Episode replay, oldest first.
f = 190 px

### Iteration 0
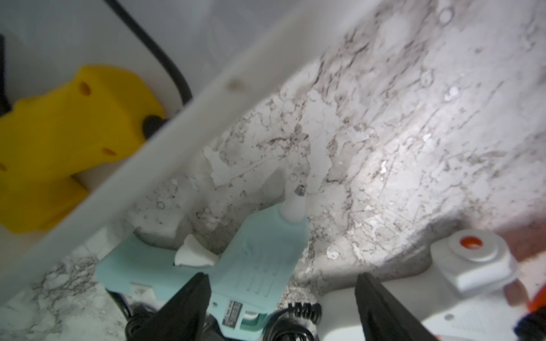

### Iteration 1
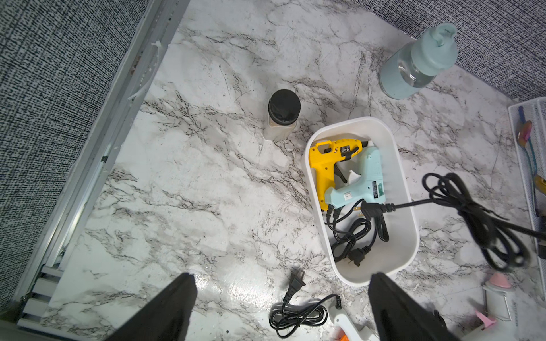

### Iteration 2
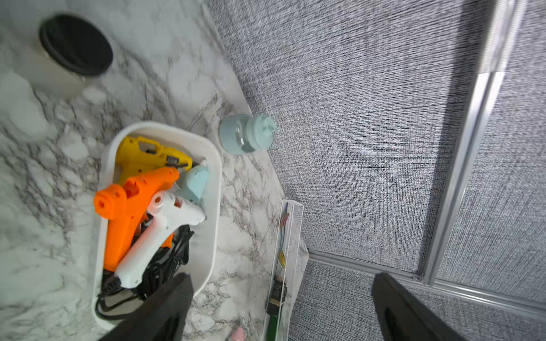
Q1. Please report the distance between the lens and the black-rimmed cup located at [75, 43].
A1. Estimated at 0.158 m.

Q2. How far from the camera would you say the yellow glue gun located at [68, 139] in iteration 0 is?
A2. The depth is 0.076 m.

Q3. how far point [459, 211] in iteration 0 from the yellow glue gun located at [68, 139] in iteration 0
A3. They're about 0.181 m apart.

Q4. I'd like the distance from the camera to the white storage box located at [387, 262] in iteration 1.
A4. I'd estimate 0.338 m.

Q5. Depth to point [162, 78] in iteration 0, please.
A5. Roughly 0.086 m from the viewpoint.

